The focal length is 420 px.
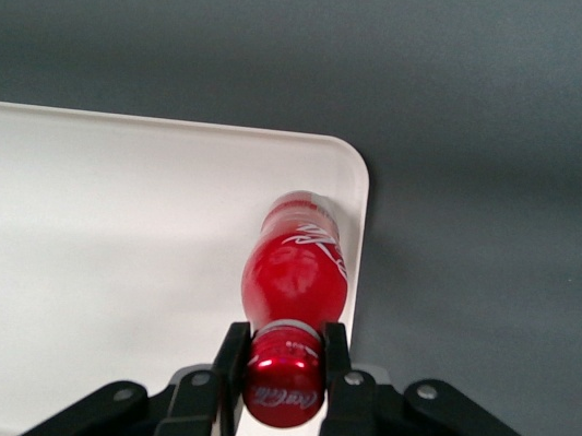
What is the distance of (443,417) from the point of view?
0.091 metres

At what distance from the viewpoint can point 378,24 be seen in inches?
12.38

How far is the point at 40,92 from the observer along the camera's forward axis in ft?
1.111

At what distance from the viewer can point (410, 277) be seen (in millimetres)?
319

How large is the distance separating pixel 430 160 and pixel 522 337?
15.2 centimetres

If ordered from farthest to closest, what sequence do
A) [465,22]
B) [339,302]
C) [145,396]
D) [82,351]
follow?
[82,351] > [465,22] > [339,302] > [145,396]

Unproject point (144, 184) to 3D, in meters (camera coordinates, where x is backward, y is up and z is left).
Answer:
(-0.333, 0.027, 0.114)

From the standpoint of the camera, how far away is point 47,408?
0.345 m

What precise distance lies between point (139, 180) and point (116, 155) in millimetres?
27

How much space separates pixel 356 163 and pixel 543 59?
0.163 metres

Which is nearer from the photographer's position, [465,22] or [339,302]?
[339,302]

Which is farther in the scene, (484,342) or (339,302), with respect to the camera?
(484,342)

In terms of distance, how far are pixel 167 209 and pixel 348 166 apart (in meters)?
0.144

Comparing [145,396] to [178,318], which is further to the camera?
[178,318]

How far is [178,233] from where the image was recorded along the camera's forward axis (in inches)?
13.05

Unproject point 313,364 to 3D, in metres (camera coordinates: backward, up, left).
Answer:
(-0.125, -0.043, -0.007)

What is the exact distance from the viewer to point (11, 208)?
1.125 feet

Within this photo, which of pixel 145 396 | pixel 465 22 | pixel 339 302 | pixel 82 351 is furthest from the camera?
pixel 82 351

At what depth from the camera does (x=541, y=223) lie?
1.017 ft

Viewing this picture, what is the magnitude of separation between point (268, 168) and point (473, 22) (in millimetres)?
193

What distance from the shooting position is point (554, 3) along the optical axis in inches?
11.93

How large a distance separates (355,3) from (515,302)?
0.259 m

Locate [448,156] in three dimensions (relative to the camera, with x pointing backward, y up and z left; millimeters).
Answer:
(-314, 47, -120)
